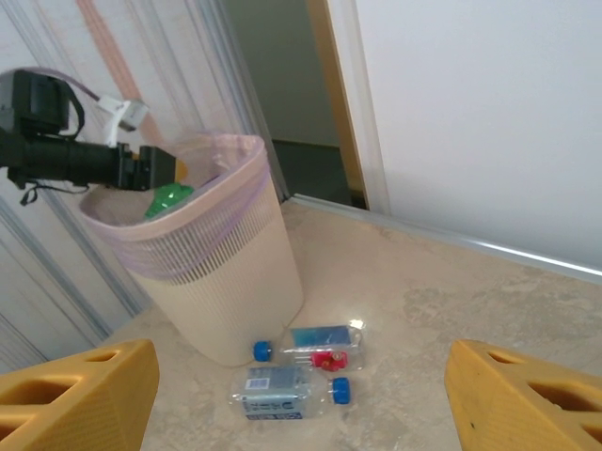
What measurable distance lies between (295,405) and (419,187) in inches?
20.67

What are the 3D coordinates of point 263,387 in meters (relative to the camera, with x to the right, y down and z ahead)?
(-0.046, 0.217, 0.487)

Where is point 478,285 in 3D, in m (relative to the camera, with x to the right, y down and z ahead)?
(0.290, 0.100, 0.596)

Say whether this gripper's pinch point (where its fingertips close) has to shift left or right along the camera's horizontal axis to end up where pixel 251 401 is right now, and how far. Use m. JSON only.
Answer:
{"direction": "left", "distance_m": 0.062}

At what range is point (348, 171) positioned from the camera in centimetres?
92.7

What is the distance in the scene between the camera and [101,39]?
26.77 inches

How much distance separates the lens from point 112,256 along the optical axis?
78.2 centimetres

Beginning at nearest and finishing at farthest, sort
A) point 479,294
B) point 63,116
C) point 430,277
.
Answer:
point 63,116, point 479,294, point 430,277

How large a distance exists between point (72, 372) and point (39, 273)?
2.518 feet

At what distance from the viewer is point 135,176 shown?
0.475 meters

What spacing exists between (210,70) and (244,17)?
2385 millimetres

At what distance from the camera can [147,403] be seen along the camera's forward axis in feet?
0.297

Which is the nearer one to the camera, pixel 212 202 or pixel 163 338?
pixel 212 202

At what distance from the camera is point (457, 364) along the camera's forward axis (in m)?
0.088

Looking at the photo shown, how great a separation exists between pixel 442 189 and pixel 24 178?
0.697m

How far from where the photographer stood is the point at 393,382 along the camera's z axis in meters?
0.501

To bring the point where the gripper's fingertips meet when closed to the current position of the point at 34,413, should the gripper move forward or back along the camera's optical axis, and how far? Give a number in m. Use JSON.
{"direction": "back", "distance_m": 0.035}

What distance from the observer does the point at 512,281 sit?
0.585m

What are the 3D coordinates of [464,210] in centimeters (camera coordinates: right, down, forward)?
(33.6, -2.5, 75.0)

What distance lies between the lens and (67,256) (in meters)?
0.722

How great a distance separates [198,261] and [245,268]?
0.076m

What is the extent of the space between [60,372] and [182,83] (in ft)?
2.718

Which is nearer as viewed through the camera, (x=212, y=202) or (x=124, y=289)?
(x=212, y=202)

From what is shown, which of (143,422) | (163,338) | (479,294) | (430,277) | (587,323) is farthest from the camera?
(163,338)

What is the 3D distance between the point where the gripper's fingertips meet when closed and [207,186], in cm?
37.4

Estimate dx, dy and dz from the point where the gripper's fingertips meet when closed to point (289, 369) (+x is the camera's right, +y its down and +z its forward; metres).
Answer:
(-0.014, 0.167, 0.412)

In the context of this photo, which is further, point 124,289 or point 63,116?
point 124,289
